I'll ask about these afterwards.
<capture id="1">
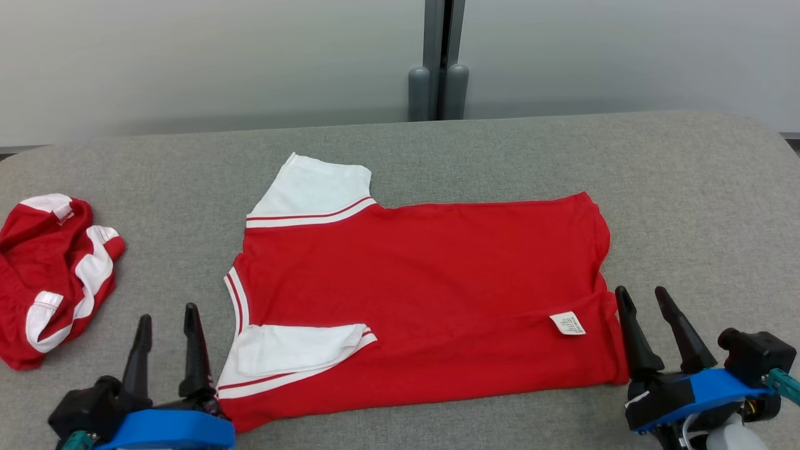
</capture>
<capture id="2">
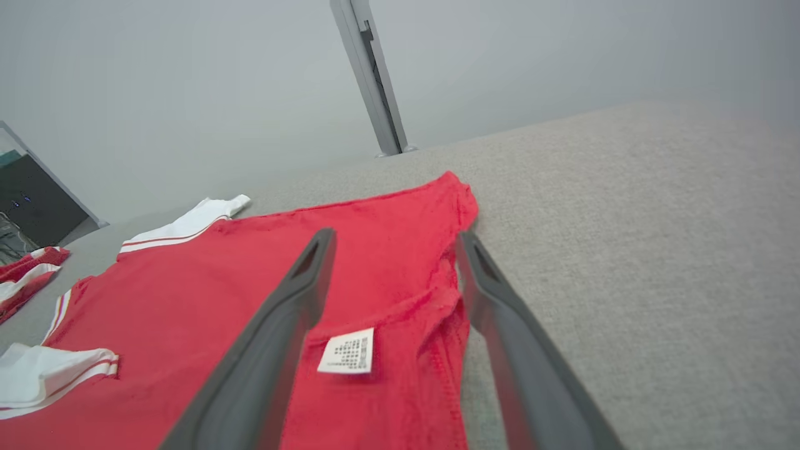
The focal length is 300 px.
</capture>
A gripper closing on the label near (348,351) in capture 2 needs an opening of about 2.6 centimetres.
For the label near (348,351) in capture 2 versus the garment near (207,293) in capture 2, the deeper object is the garment.
